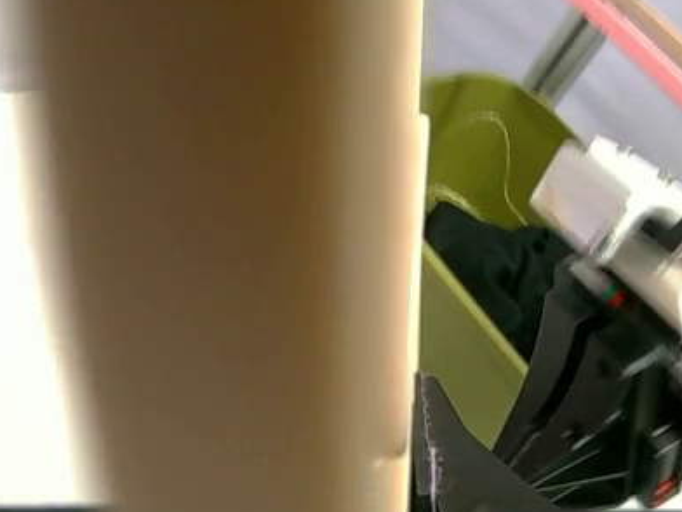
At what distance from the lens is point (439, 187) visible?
754mm

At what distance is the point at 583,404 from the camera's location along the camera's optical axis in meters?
0.255

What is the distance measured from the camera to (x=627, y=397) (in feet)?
0.810

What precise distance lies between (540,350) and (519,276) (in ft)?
0.862

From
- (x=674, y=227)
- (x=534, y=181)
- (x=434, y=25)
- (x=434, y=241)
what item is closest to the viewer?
(x=674, y=227)

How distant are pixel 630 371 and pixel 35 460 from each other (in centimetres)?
38.9

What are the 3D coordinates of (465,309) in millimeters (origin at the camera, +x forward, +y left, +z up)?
(456, -85, -36)

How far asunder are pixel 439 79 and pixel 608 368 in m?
0.436

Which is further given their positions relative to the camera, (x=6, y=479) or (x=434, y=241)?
(x=434, y=241)

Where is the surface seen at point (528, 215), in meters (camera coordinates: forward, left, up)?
(0.719, -0.201, 0.044)

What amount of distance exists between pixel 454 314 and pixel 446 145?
0.293 metres

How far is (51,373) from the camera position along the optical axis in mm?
498

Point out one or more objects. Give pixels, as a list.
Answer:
- hanger [235, 319]

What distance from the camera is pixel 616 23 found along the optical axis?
488 millimetres

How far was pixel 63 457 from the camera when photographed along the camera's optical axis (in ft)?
1.523

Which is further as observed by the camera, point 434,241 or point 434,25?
point 434,25

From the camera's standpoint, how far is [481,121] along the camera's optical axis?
2.291 feet

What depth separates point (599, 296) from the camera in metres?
0.250
